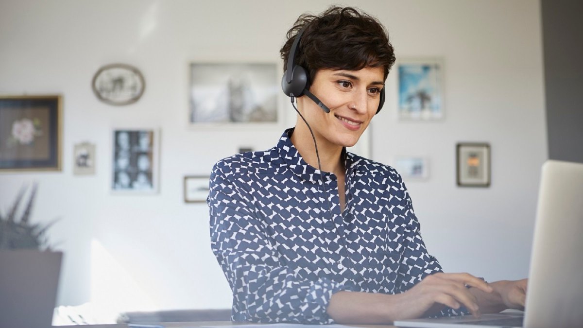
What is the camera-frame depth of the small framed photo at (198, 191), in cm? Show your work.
Opposite edges: (196, 175), (196, 203)
Physical size across the line of sight ≈ 20.3 cm
Apparent size = 203 - 175 = 28 px
Focal length ≈ 630 px
Depth = focal length · physical size / apparent size = 630 · 20.3 / 28 = 456.8 cm
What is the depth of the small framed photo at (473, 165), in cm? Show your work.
Opposite edges: (473, 142), (473, 187)
Physical size across the line of sight ≈ 33.9 cm
Apparent size = 187 - 142 = 45 px
Depth = focal length · physical size / apparent size = 630 · 33.9 / 45 = 474.6 cm
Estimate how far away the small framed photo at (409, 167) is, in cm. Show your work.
Opposite edges: (394, 167), (428, 167)
Physical size across the line of sight ≈ 25.5 cm
Apparent size = 428 - 394 = 34 px
Depth = focal length · physical size / apparent size = 630 · 25.5 / 34 = 472.5 cm
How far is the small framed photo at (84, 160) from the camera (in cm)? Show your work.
Opposite edges: (84, 141), (84, 175)
Physical size across the line of sight ≈ 24.3 cm
Apparent size = 175 - 141 = 34 px
Depth = focal length · physical size / apparent size = 630 · 24.3 / 34 = 450.3 cm
